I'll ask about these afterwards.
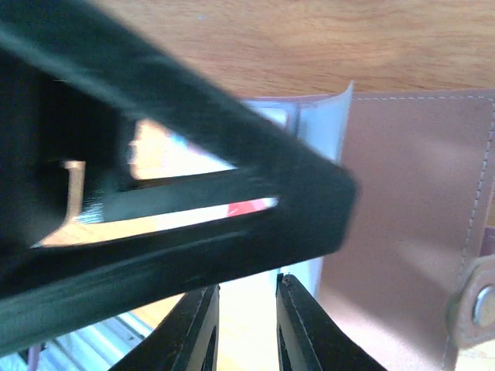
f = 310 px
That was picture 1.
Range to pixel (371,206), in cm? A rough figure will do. ~13 centimetres
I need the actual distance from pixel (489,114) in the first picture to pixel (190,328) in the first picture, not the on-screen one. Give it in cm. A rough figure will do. ~12 centimetres
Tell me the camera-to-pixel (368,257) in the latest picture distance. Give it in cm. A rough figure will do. ~13 centimetres
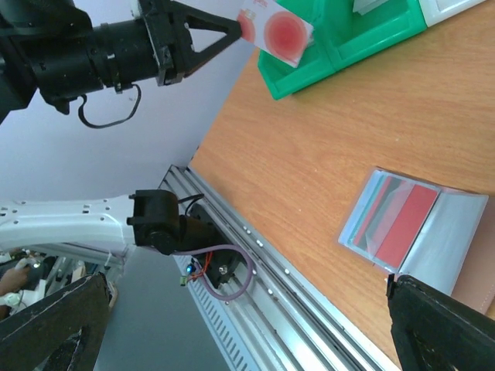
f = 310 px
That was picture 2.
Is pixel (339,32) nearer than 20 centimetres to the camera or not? no
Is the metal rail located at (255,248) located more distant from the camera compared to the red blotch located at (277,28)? yes
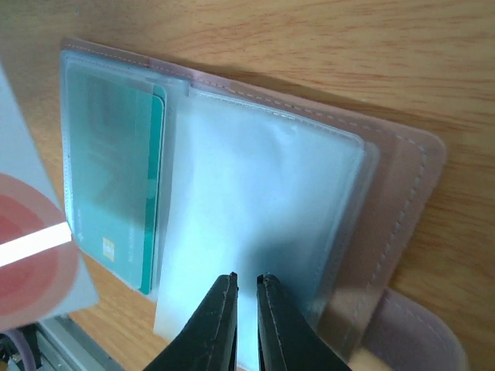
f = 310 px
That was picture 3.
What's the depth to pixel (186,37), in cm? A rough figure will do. ~10 centimetres
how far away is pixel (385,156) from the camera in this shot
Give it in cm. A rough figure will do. ~7 centimetres
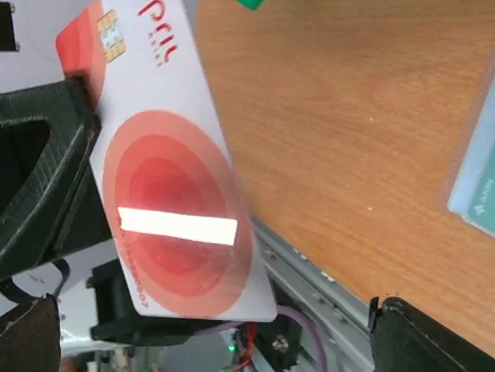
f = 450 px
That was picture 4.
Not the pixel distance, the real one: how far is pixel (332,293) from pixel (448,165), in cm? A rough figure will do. ~15 centimetres
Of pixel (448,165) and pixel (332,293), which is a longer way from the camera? pixel (332,293)
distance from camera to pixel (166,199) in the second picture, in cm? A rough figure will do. ~48 centimetres
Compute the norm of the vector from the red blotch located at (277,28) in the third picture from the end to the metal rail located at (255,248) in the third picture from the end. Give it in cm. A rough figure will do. ~30 centimetres
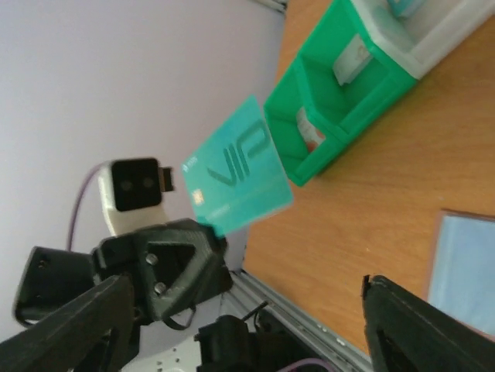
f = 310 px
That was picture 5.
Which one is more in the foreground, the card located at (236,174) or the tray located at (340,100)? the card
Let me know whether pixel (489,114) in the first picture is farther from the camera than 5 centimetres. yes
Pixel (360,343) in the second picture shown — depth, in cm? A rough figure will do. ~31 centimetres
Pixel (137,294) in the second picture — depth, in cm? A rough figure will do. ~68 centimetres
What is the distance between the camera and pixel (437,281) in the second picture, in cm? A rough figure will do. ~25 centimetres
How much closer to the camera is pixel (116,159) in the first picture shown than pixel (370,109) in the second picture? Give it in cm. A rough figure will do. 30 centimetres
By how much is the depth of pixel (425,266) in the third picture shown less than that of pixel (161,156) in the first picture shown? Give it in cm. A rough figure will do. 12 centimetres
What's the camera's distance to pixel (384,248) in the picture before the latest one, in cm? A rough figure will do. ~30 centimetres
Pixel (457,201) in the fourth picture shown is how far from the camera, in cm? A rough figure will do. ~24 centimetres
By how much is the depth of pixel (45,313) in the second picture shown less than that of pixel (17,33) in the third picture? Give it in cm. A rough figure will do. 11 centimetres
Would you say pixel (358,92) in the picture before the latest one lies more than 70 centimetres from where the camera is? no
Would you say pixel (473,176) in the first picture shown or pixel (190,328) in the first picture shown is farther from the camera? pixel (473,176) in the first picture shown
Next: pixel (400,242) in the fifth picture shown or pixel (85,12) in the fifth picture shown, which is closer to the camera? pixel (400,242) in the fifth picture shown
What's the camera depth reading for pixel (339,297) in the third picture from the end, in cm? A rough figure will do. ~9 centimetres
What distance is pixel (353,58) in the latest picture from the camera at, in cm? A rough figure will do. ~47 centimetres
